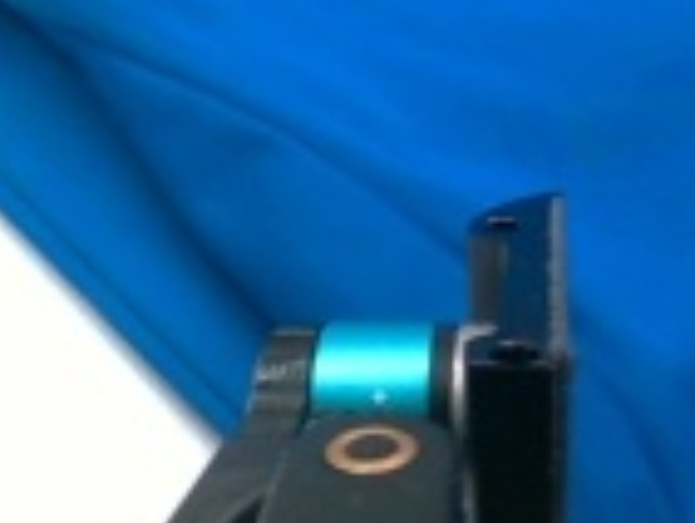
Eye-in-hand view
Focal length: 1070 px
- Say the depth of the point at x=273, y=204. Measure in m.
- approximately 0.149 m
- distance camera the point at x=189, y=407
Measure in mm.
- approximately 145 mm
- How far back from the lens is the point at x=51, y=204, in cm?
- approximately 15.9 cm
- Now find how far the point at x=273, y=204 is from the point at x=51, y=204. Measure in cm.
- approximately 3.2 cm
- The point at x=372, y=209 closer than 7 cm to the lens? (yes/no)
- no
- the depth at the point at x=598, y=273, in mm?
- approximately 152 mm
